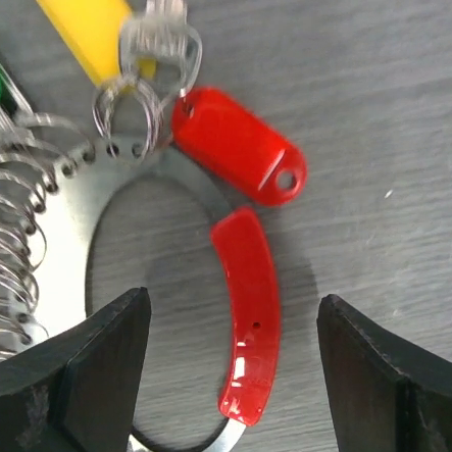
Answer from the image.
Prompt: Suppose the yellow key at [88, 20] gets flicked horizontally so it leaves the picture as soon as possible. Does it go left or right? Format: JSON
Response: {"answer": "left"}

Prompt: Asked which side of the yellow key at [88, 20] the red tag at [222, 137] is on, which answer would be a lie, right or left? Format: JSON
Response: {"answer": "left"}

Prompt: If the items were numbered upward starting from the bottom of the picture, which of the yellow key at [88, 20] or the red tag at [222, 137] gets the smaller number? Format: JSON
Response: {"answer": "the red tag"}

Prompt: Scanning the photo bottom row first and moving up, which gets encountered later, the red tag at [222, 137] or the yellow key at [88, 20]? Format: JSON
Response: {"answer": "the yellow key"}

